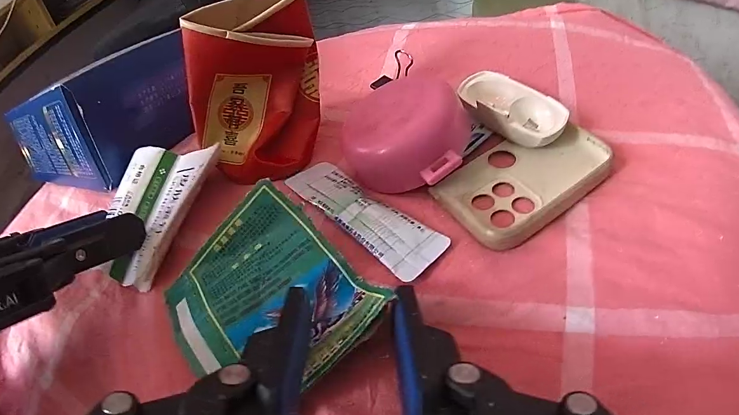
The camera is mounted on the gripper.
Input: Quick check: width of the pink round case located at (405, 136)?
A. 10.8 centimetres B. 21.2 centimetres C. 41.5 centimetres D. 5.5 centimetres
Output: D
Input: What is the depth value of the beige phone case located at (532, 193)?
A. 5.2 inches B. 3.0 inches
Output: A
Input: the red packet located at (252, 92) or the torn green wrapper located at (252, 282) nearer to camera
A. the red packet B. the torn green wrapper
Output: B
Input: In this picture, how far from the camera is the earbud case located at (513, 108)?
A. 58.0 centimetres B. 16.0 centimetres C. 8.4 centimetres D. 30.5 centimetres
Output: B
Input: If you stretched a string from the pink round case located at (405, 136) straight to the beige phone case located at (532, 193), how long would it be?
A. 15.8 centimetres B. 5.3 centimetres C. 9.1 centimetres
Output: B
